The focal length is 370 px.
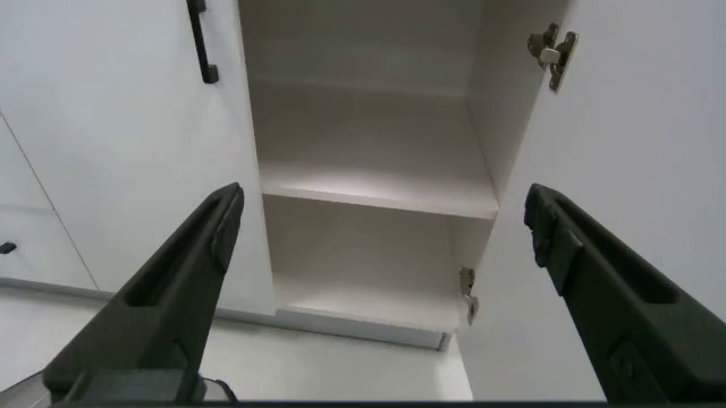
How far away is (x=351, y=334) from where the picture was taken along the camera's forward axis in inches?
32.23

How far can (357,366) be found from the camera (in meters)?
0.761

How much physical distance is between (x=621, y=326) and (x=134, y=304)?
101 millimetres

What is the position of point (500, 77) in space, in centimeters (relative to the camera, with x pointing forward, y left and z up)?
(62.2, -23.6, 21.6)

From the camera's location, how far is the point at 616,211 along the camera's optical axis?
0.325 m

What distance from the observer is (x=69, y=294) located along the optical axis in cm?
86.5

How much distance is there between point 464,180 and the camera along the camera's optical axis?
24.31 inches

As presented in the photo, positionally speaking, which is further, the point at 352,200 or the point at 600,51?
the point at 352,200

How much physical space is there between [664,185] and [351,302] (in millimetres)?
571

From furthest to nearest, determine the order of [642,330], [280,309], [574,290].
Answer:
[280,309], [574,290], [642,330]

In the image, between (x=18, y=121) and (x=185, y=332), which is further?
(x=18, y=121)

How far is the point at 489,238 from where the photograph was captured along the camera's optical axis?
60.1 cm

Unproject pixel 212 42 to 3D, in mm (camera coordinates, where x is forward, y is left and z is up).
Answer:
(445, 178, 197)

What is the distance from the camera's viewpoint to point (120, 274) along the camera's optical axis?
2.389 feet

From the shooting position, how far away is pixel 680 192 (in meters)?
0.265

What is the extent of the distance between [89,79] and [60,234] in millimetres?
346

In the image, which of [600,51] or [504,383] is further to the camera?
[504,383]

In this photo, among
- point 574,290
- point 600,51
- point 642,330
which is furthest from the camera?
point 600,51

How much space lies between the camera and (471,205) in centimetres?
56.7

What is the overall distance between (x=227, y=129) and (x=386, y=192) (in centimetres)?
24.9

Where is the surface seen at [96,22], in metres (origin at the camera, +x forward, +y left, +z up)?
(0.448, 0.320, 0.224)

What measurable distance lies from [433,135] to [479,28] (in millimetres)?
281

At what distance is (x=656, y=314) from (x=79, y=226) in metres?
0.813
